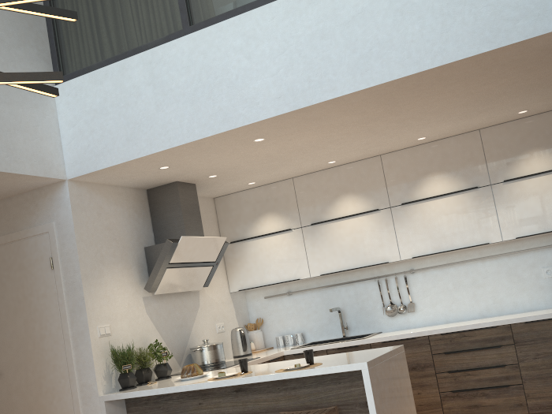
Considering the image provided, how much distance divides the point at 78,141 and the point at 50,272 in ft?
3.18

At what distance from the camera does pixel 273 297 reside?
6.91 meters

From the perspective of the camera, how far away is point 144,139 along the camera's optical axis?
4740 millimetres

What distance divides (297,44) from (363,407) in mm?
2239

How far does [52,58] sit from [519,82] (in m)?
3.28

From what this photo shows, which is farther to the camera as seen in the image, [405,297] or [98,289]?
[405,297]

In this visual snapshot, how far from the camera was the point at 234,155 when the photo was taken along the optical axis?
521 cm

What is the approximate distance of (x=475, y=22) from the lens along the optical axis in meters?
3.84

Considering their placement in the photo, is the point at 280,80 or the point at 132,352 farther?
the point at 132,352

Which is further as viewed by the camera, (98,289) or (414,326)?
(414,326)

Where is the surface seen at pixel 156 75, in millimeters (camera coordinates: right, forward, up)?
(-804, 4726, 884)

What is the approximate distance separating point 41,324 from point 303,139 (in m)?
2.34

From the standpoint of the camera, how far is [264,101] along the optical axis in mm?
4365

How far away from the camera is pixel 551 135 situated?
220 inches

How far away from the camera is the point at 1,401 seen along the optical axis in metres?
5.18

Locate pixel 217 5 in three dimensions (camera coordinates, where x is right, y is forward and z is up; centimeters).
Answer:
(-38, 460, 131)

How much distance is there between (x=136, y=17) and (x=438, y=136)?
8.59 feet

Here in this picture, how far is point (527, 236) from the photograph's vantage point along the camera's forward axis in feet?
18.4

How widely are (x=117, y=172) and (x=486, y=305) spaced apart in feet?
10.9

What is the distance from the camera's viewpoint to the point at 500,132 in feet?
18.9

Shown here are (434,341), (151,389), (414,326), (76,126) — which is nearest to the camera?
(151,389)

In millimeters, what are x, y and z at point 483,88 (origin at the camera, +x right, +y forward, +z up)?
(1334, 4565, 761)

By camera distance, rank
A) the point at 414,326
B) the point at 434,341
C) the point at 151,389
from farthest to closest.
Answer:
the point at 414,326, the point at 434,341, the point at 151,389
